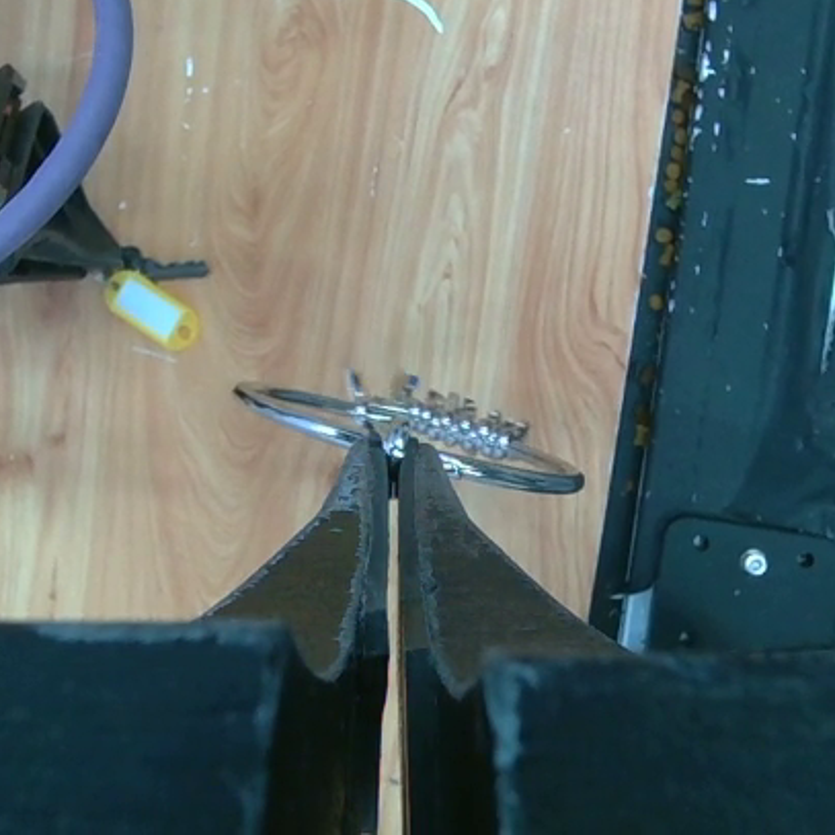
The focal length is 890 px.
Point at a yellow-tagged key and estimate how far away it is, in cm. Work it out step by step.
Position in the image: (136, 300)
Edges: (110, 280), (193, 340)
Apparent span = √((193 − 110)² + (340 − 280)²) = 102 px
Physical span ≈ 4.9 cm
Depth = focal length × physical span / apparent span = 890 × 4.9 / 102 = 42.8 cm
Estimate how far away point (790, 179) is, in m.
0.353
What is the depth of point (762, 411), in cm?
35.7
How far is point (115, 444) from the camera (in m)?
0.418
